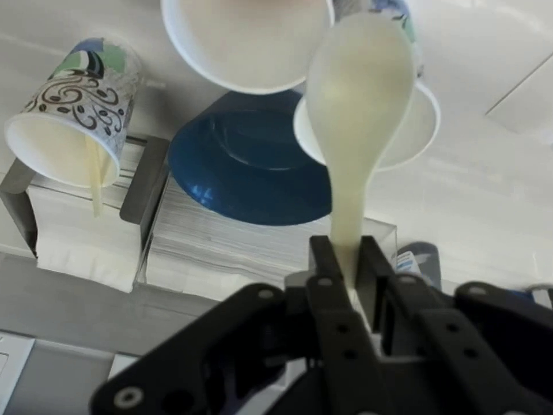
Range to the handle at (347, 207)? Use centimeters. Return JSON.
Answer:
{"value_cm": 16.6}
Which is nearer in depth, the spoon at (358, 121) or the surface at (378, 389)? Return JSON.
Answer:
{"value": "surface at (378, 389)"}
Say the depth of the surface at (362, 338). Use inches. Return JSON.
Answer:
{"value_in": 3.7}
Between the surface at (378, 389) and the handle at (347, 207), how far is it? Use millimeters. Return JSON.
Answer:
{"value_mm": 96}
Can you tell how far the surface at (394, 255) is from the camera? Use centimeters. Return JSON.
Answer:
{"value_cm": 59.6}
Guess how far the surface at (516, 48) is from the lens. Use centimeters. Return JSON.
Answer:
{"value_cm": 33.6}
